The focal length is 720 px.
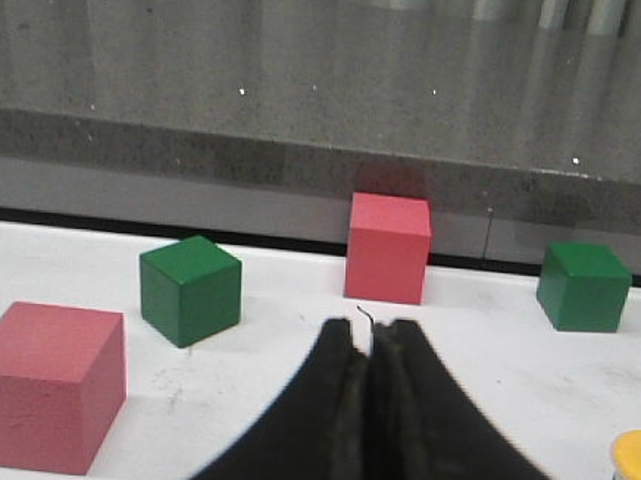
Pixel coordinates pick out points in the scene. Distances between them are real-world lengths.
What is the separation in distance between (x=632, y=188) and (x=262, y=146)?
29.3cm

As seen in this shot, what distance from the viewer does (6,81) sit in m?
0.618

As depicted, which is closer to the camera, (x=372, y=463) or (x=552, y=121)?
(x=372, y=463)

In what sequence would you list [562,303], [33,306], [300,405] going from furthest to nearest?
1. [562,303]
2. [33,306]
3. [300,405]

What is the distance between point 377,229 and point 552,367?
0.504 feet

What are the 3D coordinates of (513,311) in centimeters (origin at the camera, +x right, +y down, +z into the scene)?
(14.8, 5.5, 54.6)

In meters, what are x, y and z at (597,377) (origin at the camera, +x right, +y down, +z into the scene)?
(0.188, 0.094, 0.482)

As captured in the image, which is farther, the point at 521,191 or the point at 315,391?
the point at 521,191

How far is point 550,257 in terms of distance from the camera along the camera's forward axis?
1.772 ft

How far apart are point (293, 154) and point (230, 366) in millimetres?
179

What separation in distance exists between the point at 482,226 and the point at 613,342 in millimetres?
138

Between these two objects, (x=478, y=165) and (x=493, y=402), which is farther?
(x=478, y=165)

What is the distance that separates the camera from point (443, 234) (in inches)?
23.55

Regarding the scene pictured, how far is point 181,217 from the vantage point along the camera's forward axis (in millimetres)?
610

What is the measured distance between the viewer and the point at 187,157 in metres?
0.573

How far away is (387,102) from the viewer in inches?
26.51

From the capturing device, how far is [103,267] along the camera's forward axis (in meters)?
0.558

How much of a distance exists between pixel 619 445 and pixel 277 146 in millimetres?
339

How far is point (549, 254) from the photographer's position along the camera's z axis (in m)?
0.543

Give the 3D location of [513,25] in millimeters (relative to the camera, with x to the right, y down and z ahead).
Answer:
(303, -337, 1102)

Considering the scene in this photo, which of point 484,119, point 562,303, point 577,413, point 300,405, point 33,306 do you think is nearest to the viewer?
point 300,405

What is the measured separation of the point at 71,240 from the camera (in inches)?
23.28

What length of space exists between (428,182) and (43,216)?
0.318m
